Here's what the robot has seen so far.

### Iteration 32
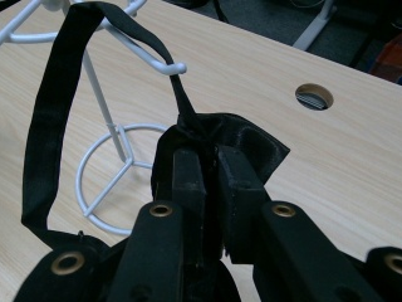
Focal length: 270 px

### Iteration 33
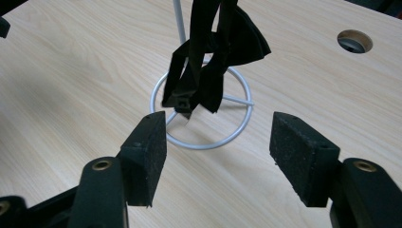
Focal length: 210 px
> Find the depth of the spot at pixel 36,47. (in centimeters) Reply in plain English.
Roughly 34.9 centimetres.
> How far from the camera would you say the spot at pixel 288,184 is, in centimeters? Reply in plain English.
22.6 centimetres, roughly.
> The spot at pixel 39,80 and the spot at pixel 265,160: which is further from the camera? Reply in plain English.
The spot at pixel 39,80 is the farther one.
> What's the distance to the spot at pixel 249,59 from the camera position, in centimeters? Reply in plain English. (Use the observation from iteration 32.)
I'd estimate 40.9 centimetres.
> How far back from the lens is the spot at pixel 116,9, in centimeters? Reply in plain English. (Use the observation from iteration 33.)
That's 37.7 centimetres.
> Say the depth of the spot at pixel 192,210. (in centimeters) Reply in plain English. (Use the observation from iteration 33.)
The camera is 22.0 centimetres from the spot at pixel 192,210.
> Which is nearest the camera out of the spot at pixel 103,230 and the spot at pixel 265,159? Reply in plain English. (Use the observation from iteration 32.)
Pretty sure it's the spot at pixel 265,159.
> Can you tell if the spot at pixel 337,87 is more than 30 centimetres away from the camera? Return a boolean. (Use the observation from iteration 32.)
True
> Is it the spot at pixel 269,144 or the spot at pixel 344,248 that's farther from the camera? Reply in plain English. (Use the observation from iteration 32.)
Farther: the spot at pixel 344,248
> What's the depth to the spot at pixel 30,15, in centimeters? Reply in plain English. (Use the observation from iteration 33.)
About 38.7 centimetres from the camera.
